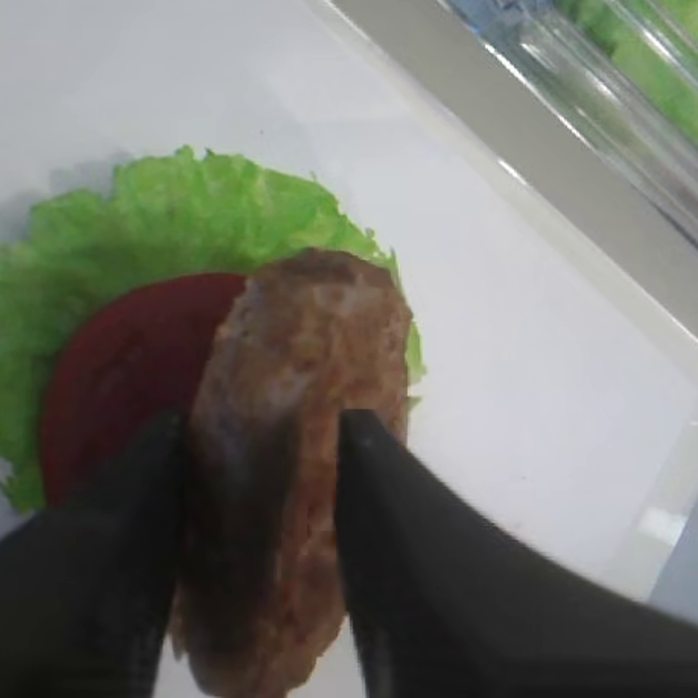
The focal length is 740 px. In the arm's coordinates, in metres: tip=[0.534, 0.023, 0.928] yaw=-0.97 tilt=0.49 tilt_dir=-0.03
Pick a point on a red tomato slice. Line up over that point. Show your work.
Red tomato slice: at (133, 362)
Going straight down, the gripper lands at: (264, 465)
Offset right in the picture ≈ -0.014 m
Offset up in the picture ≈ 0.013 m
Picture right, in the arm's axes = (cos(yaw), sin(yaw)) = (cos(-0.97), sin(-0.97)) = (0.565, -0.825)
Picture up, in the arm's axes = (-sin(yaw), cos(yaw)) = (0.825, 0.565)
Move = offset right × picture right + offset up × picture up = -0.014 × (0.565, -0.825) + 0.013 × (0.825, 0.565) = (0.003, 0.019) m
Target = tip + move = (0.534, 0.023) + (0.003, 0.019) = (0.537, 0.042) m
Length of the move = √(0.003² + 0.019²) = 0.019 m
Lined up to begin with (within 0.02 m)? 0.019 < 0.02, so yes
